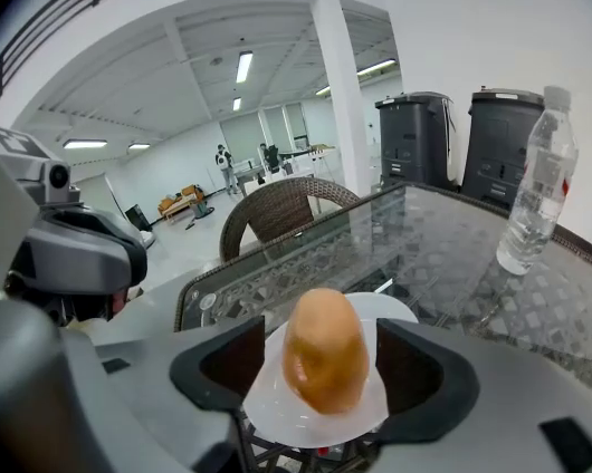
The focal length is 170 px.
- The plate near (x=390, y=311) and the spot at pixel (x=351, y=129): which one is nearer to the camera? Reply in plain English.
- the plate near (x=390, y=311)
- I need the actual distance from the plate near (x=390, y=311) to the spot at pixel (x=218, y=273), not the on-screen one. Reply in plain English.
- Approximately 27.5cm.
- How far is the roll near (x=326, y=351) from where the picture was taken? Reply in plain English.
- I'd say 6.8cm.
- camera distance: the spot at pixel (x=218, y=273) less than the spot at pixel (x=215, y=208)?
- Yes.
